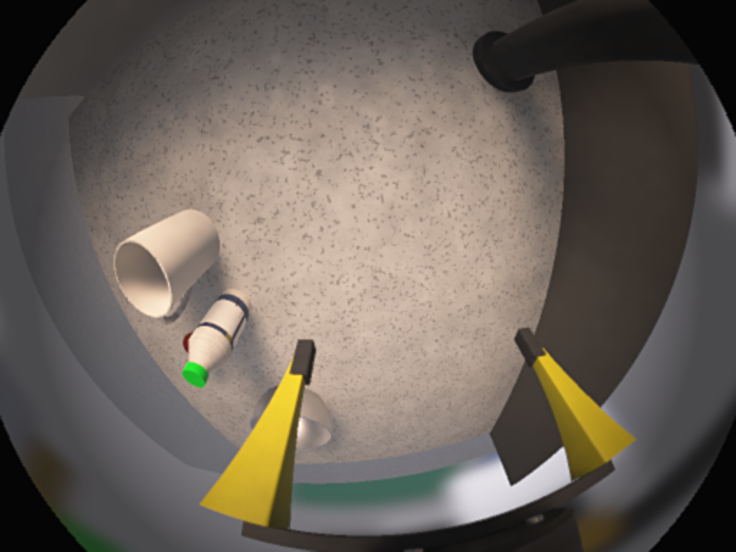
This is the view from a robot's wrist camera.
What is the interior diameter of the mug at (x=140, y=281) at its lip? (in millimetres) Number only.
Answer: 87
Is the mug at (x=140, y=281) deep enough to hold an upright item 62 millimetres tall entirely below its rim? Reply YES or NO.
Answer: YES
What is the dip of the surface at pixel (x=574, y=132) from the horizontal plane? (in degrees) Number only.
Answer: 90
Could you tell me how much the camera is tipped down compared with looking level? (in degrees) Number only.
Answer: 62
